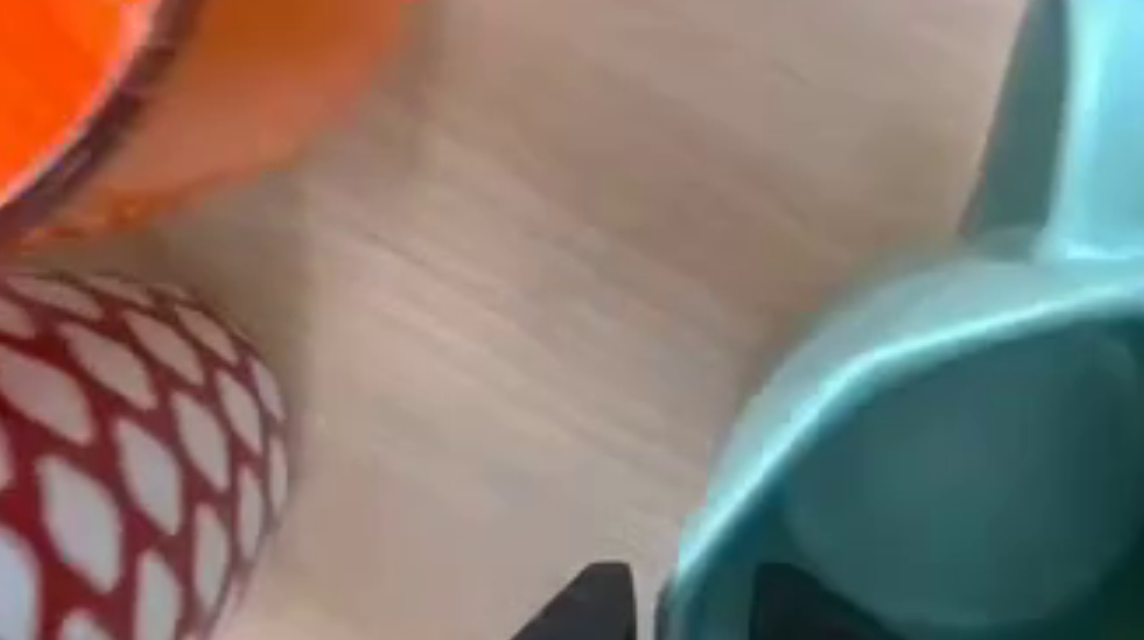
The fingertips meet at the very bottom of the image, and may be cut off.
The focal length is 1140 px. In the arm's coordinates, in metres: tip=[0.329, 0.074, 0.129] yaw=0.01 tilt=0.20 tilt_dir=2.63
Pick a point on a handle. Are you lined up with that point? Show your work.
Handle: at (1121, 40)
Going straight down, the gripper lands at: (757, 398)
Gap right in the image ≈ 0.036 m
Gap up in the image ≈ 0.054 m
Image right, in the arm's axes = (cos(yaw), sin(yaw)) = (cos(0.01), sin(0.01)) = (1.000, 0.010)
Image up, in the arm's axes = (-sin(yaw), cos(yaw)) = (-0.010, 1.000)
Move = gap right * image right + gap up * image up = 0.036 * (1.000, 0.010) + 0.054 * (-0.010, 1.000) = (0.035, 0.054) m
Goal = tip + move = (0.329, 0.074) + (0.035, 0.054) = (0.364, 0.128) m
Length of the move = sqrt(0.035^2 + 0.054^2) = 0.064 m
Lined up (within 0.02 m)? 0.064 >= 0.02, so no
